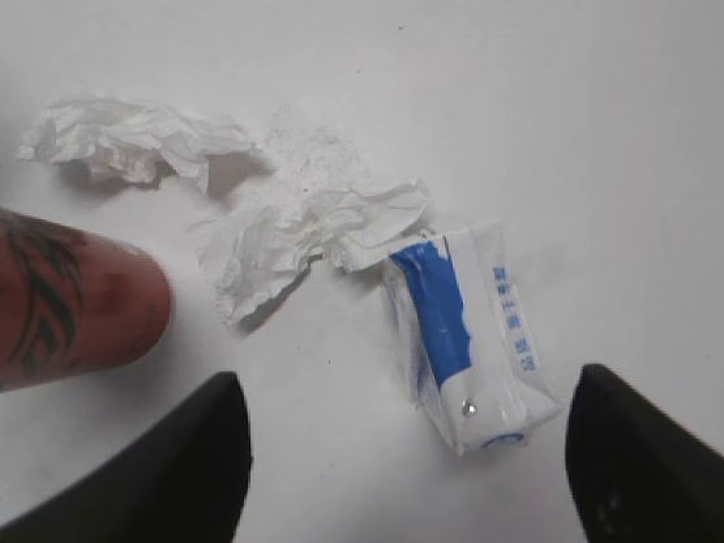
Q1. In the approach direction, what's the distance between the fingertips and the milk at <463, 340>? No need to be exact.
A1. 6 cm

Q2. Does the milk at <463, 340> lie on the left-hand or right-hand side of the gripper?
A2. right

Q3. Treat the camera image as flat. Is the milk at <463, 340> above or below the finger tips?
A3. above

